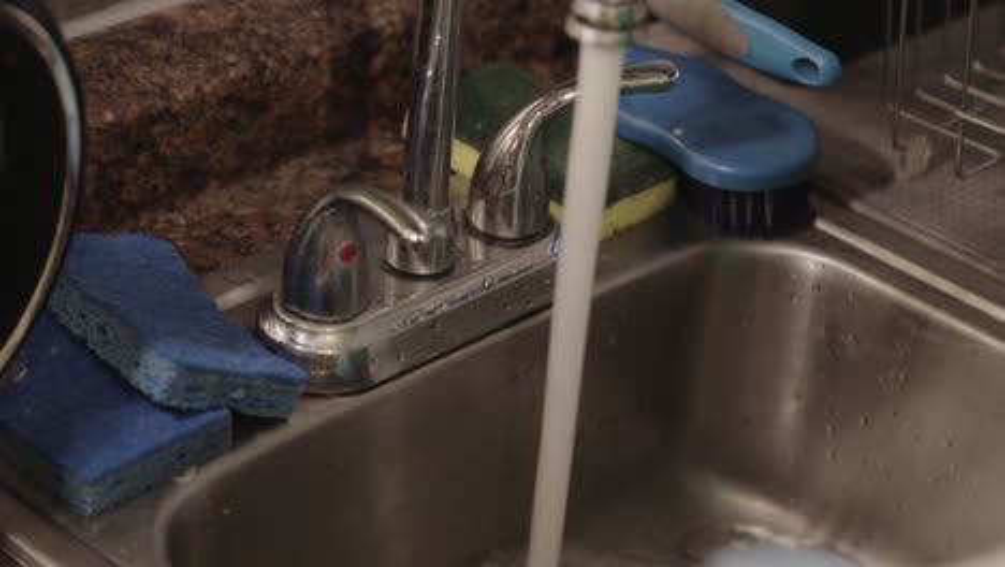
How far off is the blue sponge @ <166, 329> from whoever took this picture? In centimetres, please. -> Its depth is about 113 cm.
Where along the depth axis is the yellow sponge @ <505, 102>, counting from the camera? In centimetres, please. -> Estimated at 131 cm.
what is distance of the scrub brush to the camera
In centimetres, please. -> The depth is 130 cm.
